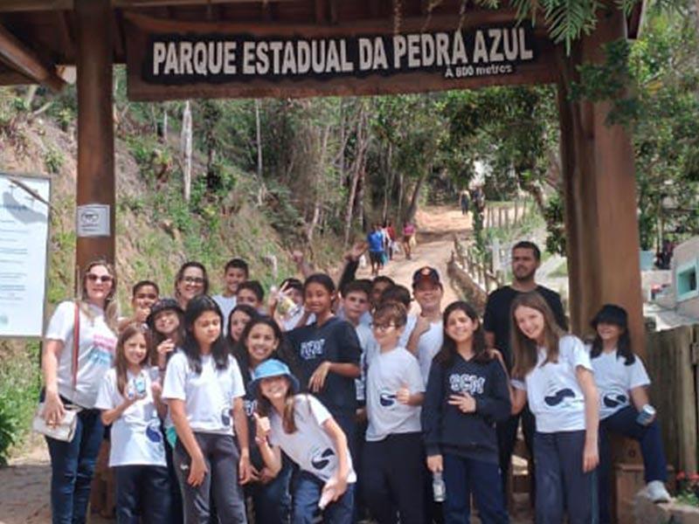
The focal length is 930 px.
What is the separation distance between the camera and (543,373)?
211 inches

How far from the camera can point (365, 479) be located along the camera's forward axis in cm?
553

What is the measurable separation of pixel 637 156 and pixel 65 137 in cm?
1287

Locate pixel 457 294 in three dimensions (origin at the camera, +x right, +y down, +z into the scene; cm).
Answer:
(295, 90, 2541)

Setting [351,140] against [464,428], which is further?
[351,140]

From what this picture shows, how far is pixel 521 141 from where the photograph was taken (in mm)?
10188

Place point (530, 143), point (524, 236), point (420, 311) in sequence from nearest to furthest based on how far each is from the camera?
point (420, 311) → point (530, 143) → point (524, 236)

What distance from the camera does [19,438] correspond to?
376 inches

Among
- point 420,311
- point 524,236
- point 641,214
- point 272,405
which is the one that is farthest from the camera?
point 524,236

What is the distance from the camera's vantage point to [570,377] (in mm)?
5316

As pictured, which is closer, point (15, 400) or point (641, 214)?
point (15, 400)

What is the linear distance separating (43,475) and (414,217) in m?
34.7

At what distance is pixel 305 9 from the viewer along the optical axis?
7.29 meters

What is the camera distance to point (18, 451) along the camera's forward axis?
9422 mm

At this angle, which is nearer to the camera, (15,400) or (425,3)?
(425,3)

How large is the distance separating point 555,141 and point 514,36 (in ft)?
13.6

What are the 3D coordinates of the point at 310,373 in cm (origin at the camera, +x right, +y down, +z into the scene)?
(-24, 68, 568)

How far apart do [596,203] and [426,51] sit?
1.71 metres

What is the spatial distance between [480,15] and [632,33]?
46.8 inches

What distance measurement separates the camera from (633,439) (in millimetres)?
6004

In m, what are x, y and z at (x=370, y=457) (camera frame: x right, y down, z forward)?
(0.13, 1.16, 5.52)

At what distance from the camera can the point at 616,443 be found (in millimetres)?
6117

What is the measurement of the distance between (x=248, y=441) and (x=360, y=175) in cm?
2896
